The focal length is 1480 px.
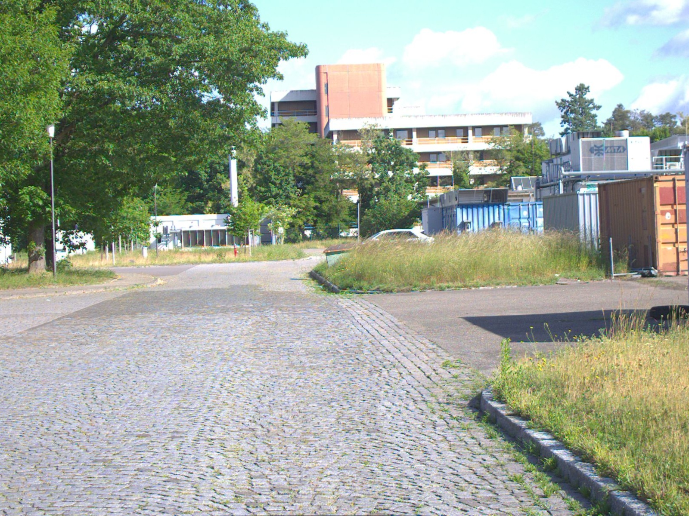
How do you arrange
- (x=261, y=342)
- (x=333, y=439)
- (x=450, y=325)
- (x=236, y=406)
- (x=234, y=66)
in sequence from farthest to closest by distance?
1. (x=234, y=66)
2. (x=450, y=325)
3. (x=261, y=342)
4. (x=236, y=406)
5. (x=333, y=439)

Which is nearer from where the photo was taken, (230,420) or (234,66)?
(230,420)

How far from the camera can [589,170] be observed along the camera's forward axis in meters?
70.1

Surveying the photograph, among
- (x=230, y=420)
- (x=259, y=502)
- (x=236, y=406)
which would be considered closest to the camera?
(x=259, y=502)

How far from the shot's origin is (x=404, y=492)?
8.91 metres

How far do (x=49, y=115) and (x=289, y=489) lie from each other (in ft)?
112

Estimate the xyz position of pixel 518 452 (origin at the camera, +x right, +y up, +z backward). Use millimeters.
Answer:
(1221, -1359, -10397)

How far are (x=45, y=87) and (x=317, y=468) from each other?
36844mm

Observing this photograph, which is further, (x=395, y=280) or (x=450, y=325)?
(x=395, y=280)

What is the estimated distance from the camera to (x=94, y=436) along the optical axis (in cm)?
1099

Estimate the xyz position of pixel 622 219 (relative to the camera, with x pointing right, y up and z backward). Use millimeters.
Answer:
(7985, 1094, -42610)

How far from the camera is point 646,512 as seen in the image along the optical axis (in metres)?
7.60

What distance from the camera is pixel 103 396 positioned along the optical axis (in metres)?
13.8

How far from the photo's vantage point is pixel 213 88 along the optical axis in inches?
2117

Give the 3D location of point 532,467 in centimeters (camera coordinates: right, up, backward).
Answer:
(124, -137, -975)

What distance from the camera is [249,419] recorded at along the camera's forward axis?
12.1 m

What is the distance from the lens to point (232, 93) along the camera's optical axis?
5317 cm

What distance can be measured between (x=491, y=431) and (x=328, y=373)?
4.72m

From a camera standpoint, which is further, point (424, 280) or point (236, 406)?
point (424, 280)

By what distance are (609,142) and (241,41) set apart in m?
26.8

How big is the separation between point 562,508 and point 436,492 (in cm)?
90

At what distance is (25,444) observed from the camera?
10.7m

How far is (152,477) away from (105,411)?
362cm
